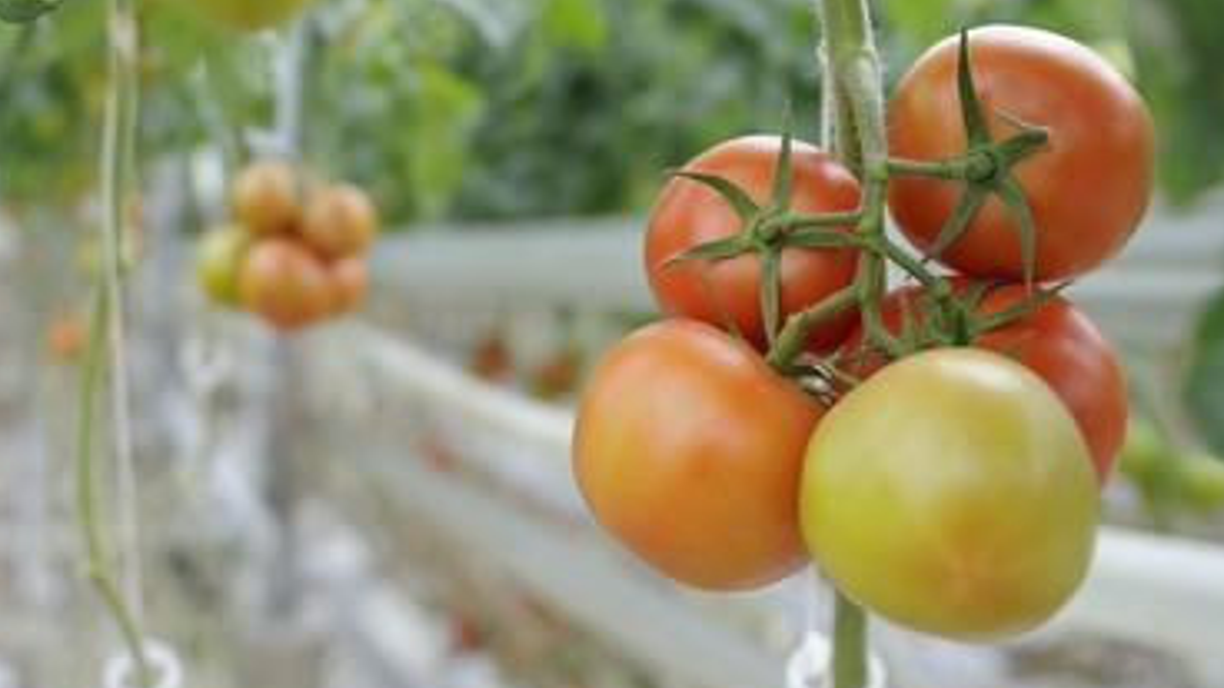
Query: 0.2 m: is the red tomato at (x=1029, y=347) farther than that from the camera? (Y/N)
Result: Y.
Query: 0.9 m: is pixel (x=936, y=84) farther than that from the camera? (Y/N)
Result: N.
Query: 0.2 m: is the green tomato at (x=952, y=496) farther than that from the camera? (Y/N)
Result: Y.
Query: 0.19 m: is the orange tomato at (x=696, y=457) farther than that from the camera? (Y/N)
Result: Y.
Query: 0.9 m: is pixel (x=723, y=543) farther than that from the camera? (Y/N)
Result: N.
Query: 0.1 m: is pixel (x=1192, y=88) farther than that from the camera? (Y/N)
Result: Y.
